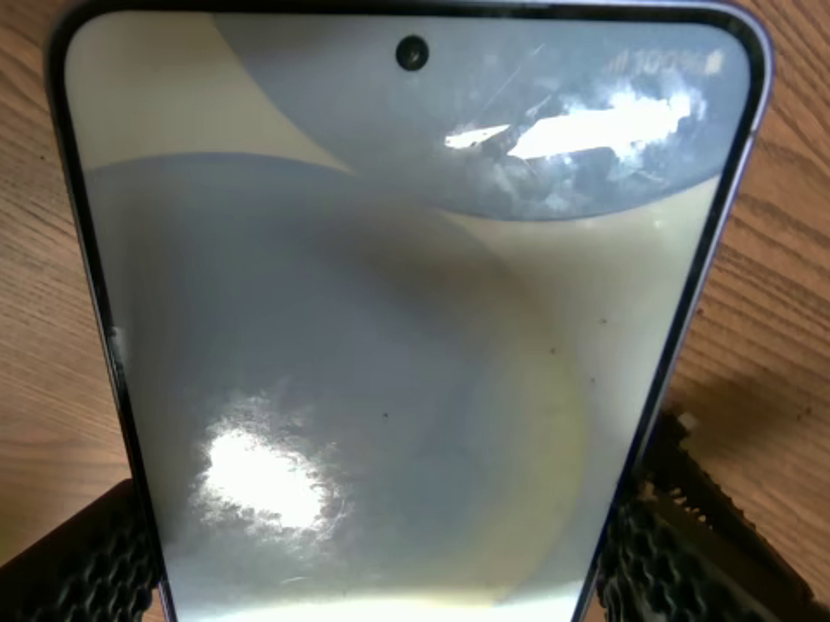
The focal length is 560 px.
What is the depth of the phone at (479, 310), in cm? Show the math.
True size ≈ 7.6 cm
Endpoints: (97, 310), (694, 310)
Size in the image = 694 − 97 = 597 px
Depth = focal length × true size ÷ size in the image = 560 × 7.6 ÷ 597 = 7.1 cm
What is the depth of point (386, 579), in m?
0.096
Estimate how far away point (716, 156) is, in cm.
6.0
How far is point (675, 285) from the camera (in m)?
0.068
